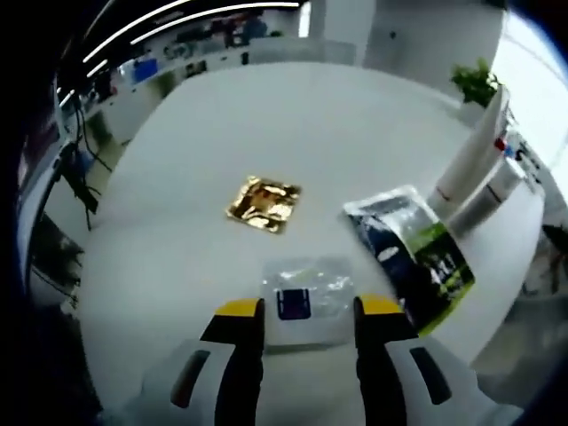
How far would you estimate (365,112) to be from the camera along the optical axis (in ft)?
1.147

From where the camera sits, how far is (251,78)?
1.591 ft

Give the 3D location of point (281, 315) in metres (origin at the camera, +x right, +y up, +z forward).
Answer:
(-0.014, -0.068, 0.120)

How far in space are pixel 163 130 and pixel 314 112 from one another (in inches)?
12.81

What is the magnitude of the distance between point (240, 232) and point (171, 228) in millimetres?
84

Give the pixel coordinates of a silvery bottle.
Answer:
[486,196]

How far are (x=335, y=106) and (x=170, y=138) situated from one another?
347 millimetres

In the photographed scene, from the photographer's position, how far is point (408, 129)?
33.1 centimetres

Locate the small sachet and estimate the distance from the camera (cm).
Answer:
[306,301], 12.3 cm

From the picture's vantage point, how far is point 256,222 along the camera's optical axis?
18.2cm

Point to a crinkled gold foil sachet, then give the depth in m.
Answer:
[262,201], 0.196 m

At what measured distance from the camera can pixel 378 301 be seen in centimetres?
9.0

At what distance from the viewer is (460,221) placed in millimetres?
175

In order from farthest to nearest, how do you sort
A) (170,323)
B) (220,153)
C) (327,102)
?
(327,102) → (220,153) → (170,323)

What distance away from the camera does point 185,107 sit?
357 millimetres

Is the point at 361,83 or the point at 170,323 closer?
the point at 170,323

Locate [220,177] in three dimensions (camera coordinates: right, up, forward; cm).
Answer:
(-10.0, 5.0, 21.4)

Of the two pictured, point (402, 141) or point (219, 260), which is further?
point (402, 141)

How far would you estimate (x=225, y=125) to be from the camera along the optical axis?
28.9 centimetres

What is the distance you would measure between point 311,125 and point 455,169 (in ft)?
0.763

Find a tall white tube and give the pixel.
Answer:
(471,146)

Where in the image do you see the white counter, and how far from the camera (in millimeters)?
[266,133], 272 millimeters
